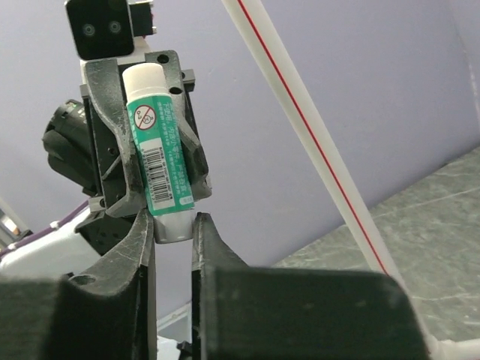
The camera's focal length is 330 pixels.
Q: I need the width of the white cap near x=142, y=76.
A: 18 mm
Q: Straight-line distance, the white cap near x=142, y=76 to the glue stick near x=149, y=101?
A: 12 mm
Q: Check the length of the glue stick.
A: 76 mm
